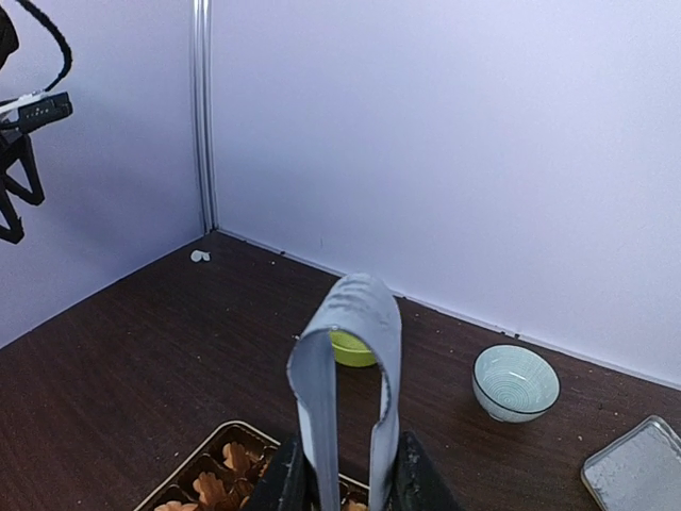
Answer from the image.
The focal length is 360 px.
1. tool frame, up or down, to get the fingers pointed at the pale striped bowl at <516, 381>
Down
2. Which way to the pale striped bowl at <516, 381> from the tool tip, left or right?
Right
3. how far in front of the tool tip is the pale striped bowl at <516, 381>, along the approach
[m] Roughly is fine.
0.24 metres
